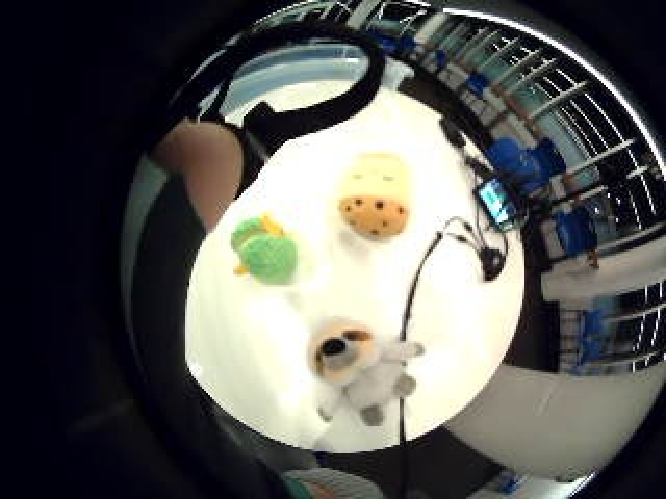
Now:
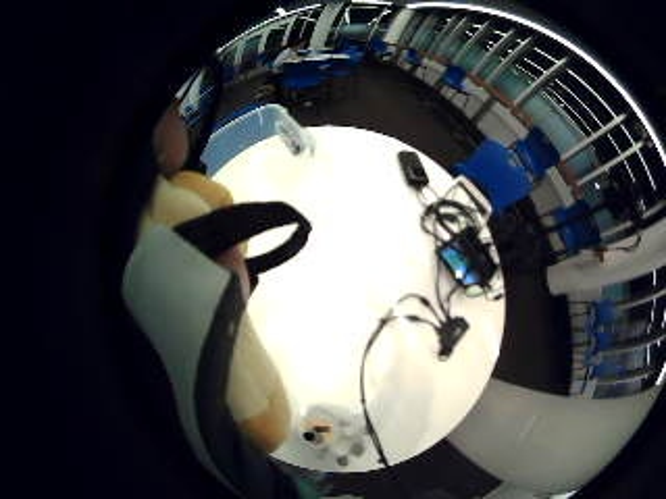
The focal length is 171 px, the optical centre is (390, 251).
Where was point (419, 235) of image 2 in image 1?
[459, 180]
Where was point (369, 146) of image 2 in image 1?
[416, 110]
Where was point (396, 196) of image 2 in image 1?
[440, 146]
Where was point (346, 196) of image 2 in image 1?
[403, 132]
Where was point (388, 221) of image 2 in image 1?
[436, 158]
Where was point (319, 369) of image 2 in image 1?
[368, 265]
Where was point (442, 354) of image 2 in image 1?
[485, 280]
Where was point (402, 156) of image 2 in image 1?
[443, 122]
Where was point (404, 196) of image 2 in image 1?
[446, 149]
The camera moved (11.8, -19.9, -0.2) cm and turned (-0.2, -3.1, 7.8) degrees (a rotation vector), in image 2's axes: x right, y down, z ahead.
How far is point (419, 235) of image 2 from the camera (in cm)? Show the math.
Match in image 1: (459, 180)
Lens distortion: too large to triangulate
Depth by eye ~ 42.3 cm
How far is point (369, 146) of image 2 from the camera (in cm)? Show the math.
Match in image 1: (416, 110)
Lens distortion: too large to triangulate
Depth by eye ~ 48.2 cm
